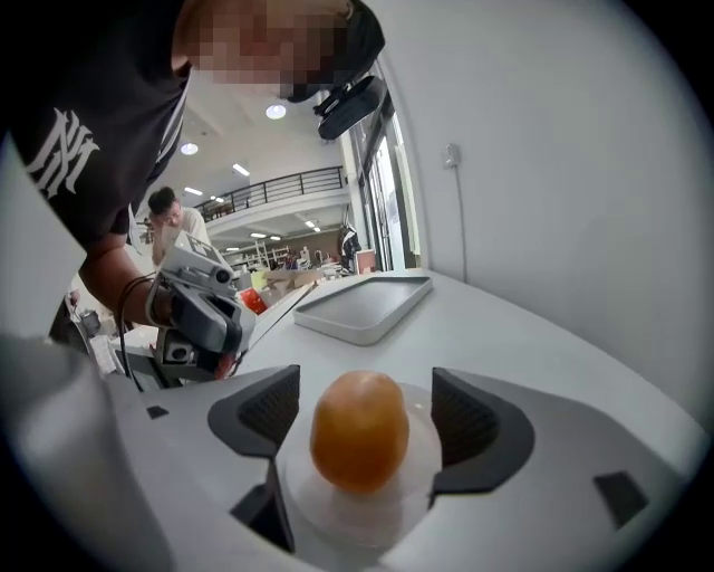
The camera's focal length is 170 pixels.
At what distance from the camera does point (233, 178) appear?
Roughly 4.934 m
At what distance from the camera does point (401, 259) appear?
Roughly 2.414 m
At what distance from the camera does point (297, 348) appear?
Roughly 0.320 m
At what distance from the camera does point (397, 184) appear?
Roughly 1.856 m
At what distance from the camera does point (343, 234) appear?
Roughly 4.326 m
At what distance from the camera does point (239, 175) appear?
Roughly 4.917 m
